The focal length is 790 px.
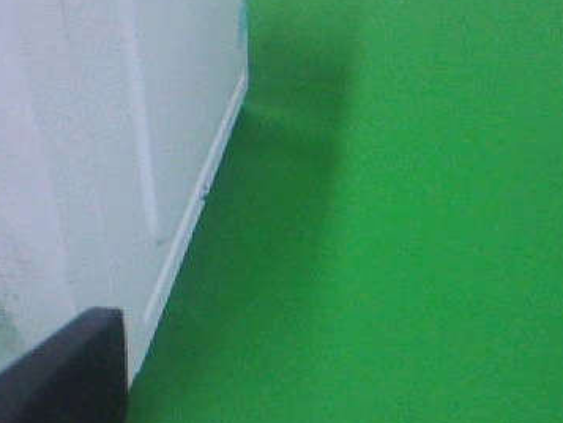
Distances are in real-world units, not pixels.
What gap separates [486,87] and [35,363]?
1.672 ft

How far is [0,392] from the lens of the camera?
8.9 centimetres

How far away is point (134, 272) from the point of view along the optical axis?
0.338 metres

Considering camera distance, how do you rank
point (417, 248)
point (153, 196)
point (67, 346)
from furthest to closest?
point (417, 248) → point (153, 196) → point (67, 346)

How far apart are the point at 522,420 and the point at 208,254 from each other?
0.183m

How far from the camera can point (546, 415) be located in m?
0.366

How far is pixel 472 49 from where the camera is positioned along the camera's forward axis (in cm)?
59.7

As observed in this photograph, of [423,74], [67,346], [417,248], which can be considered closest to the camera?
[67,346]

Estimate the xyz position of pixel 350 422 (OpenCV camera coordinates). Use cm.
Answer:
(3.2, 9.5, 36.3)

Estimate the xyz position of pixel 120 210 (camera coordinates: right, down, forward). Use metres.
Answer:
(-0.060, -0.001, 0.307)

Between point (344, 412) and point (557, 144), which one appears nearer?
point (344, 412)

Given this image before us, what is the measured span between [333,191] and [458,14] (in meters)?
0.251

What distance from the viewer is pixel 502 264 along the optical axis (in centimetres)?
43.6

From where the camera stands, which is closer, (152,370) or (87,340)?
(87,340)

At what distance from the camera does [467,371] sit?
15.13 inches

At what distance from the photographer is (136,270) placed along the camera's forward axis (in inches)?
13.38

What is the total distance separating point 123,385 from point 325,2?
0.570 metres

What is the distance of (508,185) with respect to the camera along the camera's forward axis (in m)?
0.484

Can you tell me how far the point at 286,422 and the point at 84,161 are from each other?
162mm

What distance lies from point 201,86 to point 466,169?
0.186 meters

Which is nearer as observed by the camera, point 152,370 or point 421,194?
point 152,370

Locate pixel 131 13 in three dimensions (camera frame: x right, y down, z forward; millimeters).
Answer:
(-53, -70, 284)

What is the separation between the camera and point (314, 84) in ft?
1.839
